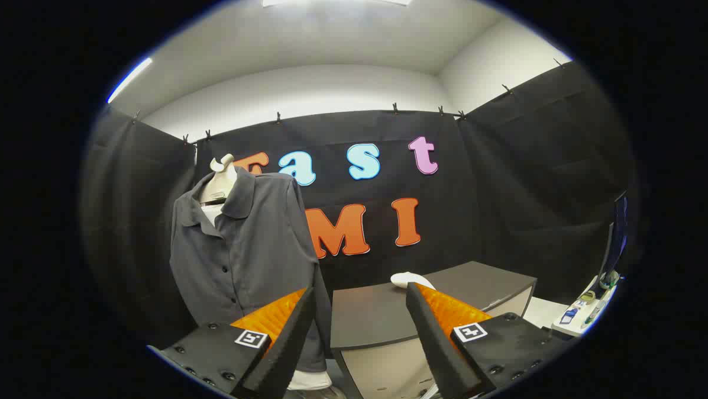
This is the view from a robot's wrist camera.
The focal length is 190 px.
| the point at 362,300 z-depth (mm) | 522 |
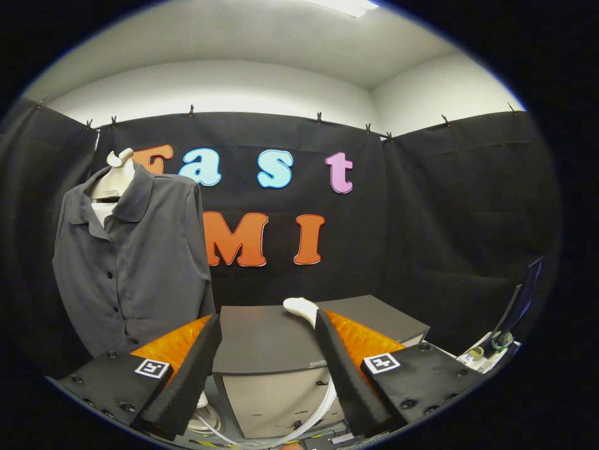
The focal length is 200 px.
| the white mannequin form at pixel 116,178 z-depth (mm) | 336 |
